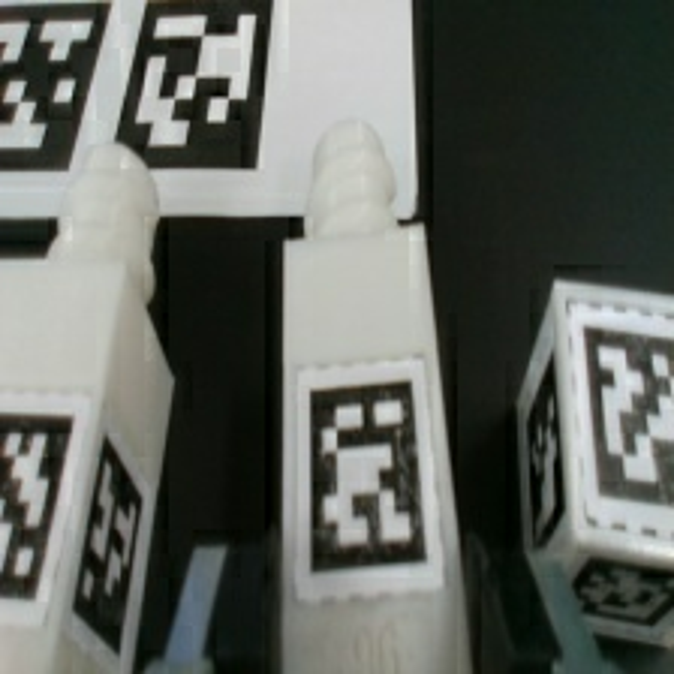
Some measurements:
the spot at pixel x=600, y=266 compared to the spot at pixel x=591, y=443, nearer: The spot at pixel x=591, y=443
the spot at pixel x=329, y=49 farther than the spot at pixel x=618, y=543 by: 87 millimetres
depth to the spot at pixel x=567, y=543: 82 millimetres
